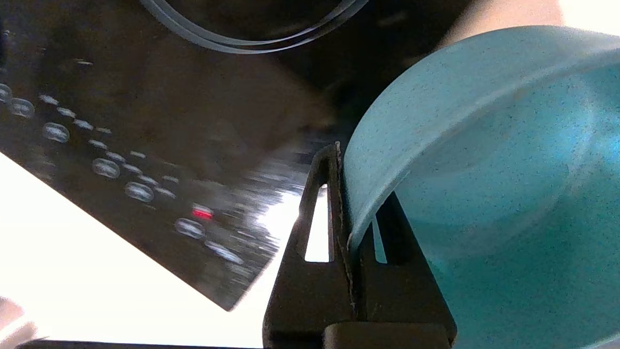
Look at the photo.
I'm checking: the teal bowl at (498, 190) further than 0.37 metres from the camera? no
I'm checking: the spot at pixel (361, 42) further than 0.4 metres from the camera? no
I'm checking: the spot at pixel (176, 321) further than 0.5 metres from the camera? no
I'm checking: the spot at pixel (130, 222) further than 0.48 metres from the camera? no
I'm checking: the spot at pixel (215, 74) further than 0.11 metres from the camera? yes
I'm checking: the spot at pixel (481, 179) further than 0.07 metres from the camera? yes
